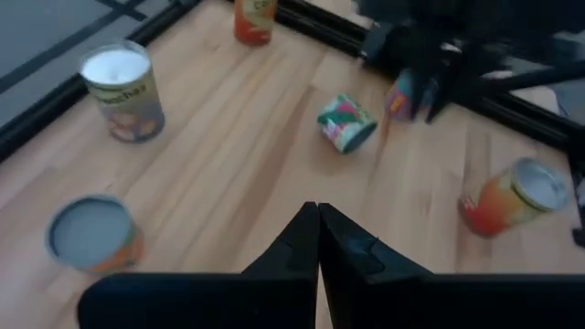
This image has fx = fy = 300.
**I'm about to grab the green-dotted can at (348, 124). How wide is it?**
approx. 7.3 cm

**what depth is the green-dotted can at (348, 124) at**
approx. 38.4 cm

